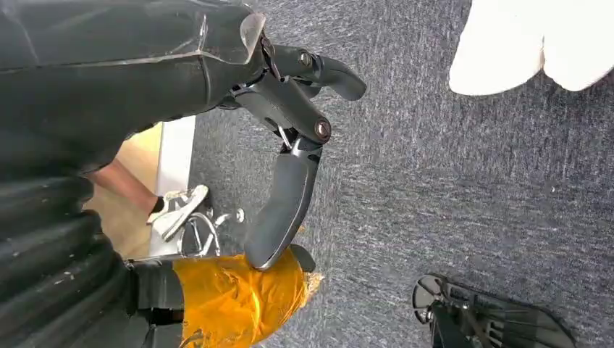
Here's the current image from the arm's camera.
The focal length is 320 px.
Depth-wise, of pixel (460, 178) and pixel (379, 262), the nearer is pixel (460, 178).
In the real scene, pixel (204, 196) and pixel (419, 51) are separated by 35.0 inches, point to point.
Pixel (373, 241) and pixel (323, 314) sit about 9.4 inches from each other.
The camera depth at pixel (581, 98) is 17.5 inches.
